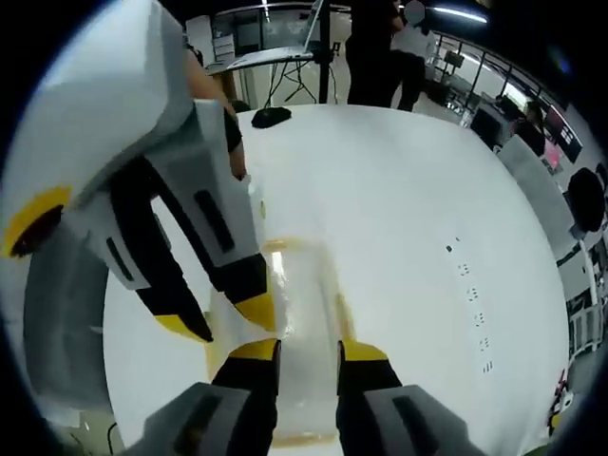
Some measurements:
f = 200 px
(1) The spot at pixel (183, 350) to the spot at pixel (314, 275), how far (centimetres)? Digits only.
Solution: 19.3
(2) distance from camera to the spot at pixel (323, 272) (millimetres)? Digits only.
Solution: 241
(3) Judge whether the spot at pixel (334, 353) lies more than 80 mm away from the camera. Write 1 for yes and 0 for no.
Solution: 1
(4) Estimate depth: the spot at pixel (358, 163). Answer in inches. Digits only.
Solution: 13.5
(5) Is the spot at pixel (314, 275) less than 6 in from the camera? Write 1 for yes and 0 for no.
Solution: 0
